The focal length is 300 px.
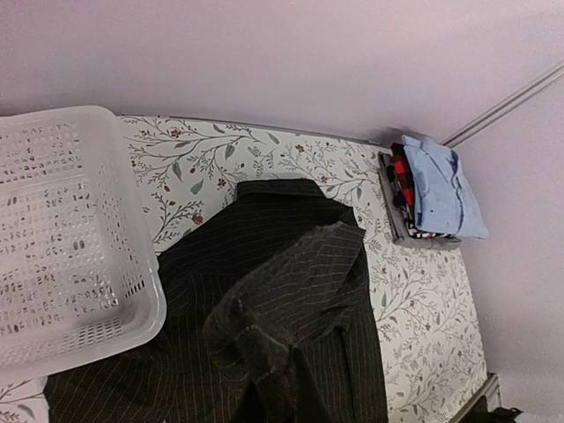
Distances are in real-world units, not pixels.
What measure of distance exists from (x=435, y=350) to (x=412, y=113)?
0.546m

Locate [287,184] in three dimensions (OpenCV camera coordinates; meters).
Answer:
(0.014, -0.038, 0.490)

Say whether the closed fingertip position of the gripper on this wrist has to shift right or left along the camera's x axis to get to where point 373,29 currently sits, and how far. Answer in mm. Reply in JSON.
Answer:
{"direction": "right", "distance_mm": 139}

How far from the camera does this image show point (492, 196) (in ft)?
2.336

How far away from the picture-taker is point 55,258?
29.5cm

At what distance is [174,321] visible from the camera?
31.3 centimetres

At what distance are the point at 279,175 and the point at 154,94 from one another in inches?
9.84

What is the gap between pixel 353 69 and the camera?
0.460 metres

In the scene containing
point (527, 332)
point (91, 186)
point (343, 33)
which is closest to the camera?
point (91, 186)

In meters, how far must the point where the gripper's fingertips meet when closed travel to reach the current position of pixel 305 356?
0.356

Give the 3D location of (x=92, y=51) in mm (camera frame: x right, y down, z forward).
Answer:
(-240, -201, 299)

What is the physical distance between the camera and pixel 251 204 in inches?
17.37

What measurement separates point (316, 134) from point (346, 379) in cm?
47.6

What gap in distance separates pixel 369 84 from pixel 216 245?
1.286 ft

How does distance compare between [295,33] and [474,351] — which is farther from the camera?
[474,351]

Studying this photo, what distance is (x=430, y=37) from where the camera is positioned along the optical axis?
1.327 feet

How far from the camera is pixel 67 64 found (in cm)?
30.1

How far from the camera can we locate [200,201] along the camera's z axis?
0.429m

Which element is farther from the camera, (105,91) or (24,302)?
(105,91)

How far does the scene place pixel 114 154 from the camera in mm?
287

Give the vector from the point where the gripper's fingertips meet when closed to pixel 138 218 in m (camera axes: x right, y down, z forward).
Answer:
(-0.139, -0.041, 0.181)

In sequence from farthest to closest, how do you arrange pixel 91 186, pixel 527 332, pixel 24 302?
pixel 527 332
pixel 91 186
pixel 24 302

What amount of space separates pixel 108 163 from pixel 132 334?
184 mm

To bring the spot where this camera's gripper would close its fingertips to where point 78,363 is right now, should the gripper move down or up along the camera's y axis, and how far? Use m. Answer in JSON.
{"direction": "down", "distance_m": 0.080}

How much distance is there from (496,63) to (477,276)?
0.589m

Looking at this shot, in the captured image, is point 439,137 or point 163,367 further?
point 439,137

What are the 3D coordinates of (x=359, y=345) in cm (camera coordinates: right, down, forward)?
(13.2, 22.9, 45.1)
